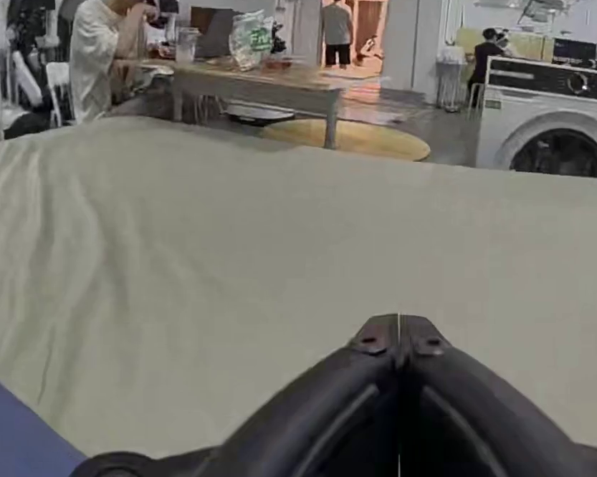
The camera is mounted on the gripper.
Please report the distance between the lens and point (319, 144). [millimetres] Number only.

1670

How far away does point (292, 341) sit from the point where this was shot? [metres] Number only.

0.377

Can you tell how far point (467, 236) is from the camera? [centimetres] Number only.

57.1

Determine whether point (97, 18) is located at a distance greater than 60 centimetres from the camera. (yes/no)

yes

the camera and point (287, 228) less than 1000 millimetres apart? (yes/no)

yes

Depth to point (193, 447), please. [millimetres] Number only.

269

